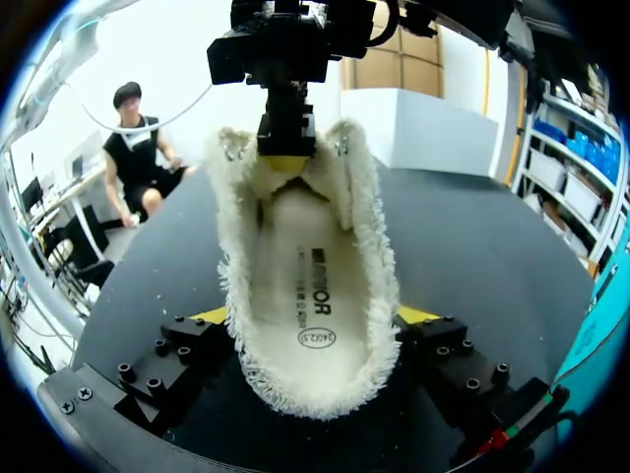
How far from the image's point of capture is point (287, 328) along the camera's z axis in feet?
0.294

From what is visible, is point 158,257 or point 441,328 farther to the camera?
point 158,257

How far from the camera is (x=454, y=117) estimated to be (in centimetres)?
27.8

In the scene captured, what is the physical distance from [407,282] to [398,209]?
4.22 inches

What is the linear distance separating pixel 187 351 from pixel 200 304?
73 mm

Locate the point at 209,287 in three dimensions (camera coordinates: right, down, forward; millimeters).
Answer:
(-78, 39, 136)

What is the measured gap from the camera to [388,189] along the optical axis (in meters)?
0.262

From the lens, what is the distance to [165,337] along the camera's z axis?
0.207ft

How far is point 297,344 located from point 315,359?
11mm

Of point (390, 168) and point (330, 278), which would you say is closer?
point (330, 278)

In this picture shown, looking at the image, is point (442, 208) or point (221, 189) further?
point (442, 208)

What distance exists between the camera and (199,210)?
0.229 meters

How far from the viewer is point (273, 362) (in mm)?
73

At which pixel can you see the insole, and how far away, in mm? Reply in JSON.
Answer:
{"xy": [312, 296], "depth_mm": 106}

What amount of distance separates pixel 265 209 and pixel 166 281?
10.4cm

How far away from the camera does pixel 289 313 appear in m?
0.097

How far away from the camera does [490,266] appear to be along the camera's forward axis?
0.461ft

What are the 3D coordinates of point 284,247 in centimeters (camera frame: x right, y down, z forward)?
(-1.9, 0.9, 12.9)
